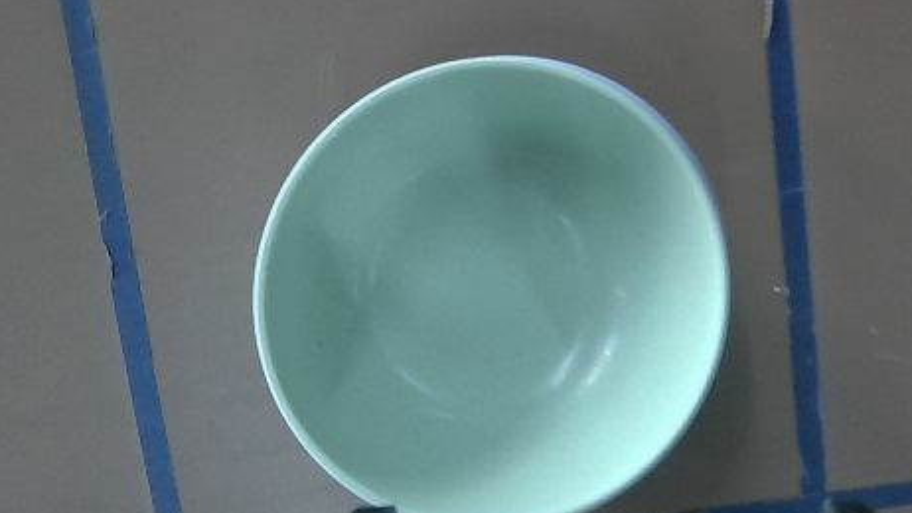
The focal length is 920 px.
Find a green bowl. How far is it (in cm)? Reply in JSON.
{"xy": [494, 261], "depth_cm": 31.9}
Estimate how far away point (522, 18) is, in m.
0.321
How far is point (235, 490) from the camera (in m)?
0.341
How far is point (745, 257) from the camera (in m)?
0.334
